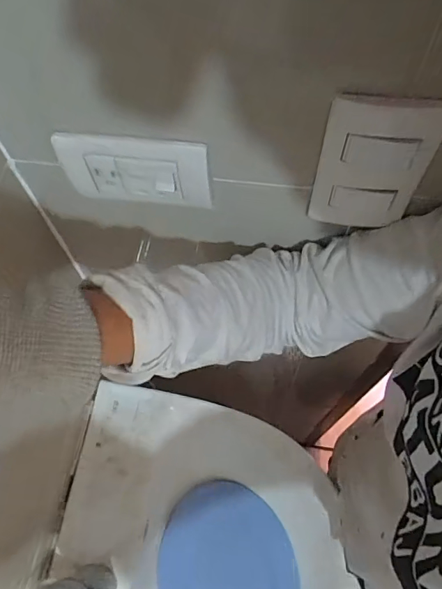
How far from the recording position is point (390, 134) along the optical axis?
0.276m

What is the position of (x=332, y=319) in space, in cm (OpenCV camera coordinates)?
(8.7, 2.0, 36.0)

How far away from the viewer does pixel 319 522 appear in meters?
0.597

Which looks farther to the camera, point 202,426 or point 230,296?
point 202,426

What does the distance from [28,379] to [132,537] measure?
444 mm

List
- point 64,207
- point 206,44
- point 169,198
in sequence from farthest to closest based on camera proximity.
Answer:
point 64,207
point 169,198
point 206,44

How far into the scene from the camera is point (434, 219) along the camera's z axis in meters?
0.318

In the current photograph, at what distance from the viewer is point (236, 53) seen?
0.839 ft

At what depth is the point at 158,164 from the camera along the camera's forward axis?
1.101 ft

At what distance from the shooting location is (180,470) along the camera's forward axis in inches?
24.85

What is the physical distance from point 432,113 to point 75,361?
23.7 cm

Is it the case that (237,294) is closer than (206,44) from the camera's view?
No

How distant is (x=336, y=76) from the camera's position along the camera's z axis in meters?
0.263

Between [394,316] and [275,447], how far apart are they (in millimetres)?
348

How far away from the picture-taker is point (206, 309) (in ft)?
1.046

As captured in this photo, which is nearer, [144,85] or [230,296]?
[144,85]

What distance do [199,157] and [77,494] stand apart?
0.450 m

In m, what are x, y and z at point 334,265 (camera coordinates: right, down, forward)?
(0.088, -0.023, 0.361)

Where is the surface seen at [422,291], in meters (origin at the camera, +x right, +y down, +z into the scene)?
(0.137, -0.002, 0.316)

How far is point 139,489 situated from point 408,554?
362 millimetres

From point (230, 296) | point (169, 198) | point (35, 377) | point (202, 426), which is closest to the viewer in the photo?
point (35, 377)

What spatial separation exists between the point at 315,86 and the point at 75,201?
23.1cm

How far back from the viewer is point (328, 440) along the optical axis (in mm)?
1344
